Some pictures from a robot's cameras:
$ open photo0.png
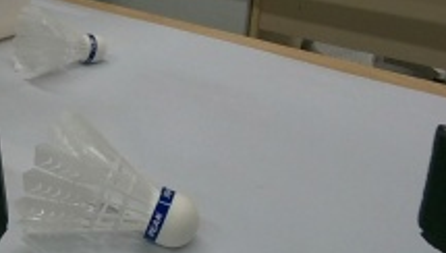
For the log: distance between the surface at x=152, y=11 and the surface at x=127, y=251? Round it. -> around 161 centimeters
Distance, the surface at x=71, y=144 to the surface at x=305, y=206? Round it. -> around 13 centimeters
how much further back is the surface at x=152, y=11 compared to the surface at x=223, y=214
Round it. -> around 148 centimeters
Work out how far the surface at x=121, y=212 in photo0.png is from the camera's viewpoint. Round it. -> around 20 centimeters
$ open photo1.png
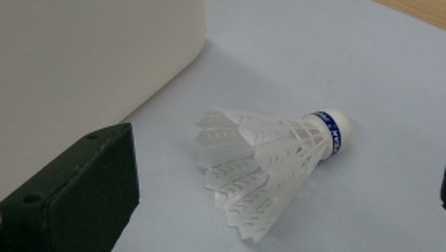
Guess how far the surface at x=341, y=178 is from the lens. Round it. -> around 19 centimeters
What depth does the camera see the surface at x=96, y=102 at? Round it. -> around 19 centimeters
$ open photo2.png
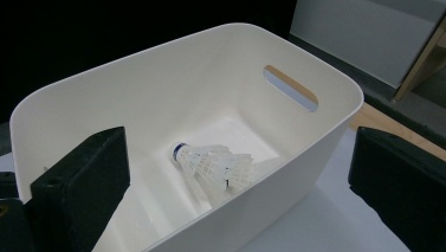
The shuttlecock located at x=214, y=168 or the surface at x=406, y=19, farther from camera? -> the surface at x=406, y=19
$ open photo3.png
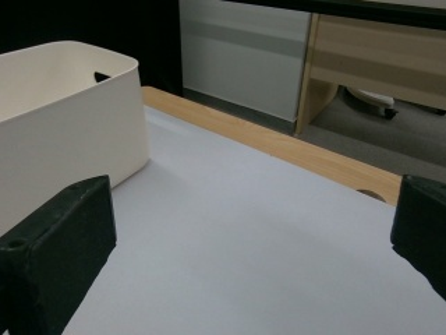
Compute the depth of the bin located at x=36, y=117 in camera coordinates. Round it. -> around 28 centimeters
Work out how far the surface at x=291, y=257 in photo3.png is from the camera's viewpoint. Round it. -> around 32 centimeters
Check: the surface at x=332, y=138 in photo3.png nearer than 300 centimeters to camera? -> yes
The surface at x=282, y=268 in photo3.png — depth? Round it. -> around 31 centimeters
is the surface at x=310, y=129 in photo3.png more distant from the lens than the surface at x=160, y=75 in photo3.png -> yes
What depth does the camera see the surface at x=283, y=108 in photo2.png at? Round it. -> around 32 centimeters
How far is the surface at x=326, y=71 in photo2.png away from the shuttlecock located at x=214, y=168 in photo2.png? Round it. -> around 15 centimeters
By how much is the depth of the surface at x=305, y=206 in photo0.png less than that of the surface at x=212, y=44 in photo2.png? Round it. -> 5 centimeters
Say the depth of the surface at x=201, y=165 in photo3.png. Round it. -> around 44 centimeters
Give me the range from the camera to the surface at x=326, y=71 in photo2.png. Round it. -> around 24 centimeters
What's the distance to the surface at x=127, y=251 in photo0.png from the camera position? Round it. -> around 21 centimeters
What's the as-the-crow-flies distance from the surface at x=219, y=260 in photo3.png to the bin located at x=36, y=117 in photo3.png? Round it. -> around 22 centimeters
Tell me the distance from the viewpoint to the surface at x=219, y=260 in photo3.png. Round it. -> around 32 centimeters
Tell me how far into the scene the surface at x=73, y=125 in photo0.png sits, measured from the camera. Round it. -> around 21 centimeters
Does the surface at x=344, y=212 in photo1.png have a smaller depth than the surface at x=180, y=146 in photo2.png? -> yes
